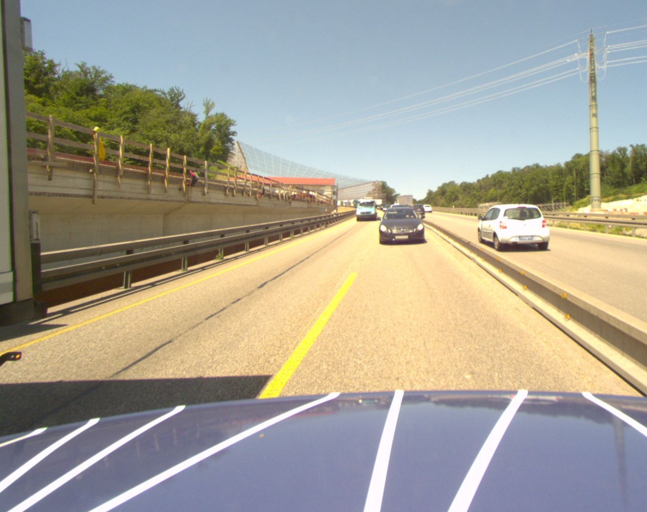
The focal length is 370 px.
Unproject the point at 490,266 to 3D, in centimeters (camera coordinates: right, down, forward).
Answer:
(365, 26, 753)

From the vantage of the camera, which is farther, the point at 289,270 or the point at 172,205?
the point at 172,205

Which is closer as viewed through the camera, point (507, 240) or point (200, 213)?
point (507, 240)

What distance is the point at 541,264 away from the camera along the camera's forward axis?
342 inches

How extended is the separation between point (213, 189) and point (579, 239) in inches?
738

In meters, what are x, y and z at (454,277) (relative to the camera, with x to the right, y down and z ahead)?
(2.95, 0.50, 7.91)

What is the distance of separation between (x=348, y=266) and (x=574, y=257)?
6553 mm

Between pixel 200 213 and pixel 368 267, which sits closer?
pixel 368 267

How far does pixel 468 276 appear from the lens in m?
7.92

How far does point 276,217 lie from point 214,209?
14.9m

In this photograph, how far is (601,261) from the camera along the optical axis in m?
8.53

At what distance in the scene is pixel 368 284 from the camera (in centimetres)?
793

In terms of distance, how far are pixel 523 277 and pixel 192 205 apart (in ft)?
57.6

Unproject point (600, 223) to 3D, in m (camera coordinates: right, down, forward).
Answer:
(13.33, -1.46, 15.34)

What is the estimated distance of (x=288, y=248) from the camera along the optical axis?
15.8 metres

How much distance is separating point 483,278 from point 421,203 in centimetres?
4461

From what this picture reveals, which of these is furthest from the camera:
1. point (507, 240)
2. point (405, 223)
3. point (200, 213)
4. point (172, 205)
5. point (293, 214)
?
point (293, 214)

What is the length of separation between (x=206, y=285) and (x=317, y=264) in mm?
3286

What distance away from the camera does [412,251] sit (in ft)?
41.0

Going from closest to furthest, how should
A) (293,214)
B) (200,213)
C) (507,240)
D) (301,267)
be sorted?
(507,240) < (301,267) < (200,213) < (293,214)

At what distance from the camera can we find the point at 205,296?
26.3 feet

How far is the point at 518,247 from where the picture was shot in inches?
345

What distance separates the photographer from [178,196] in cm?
1858
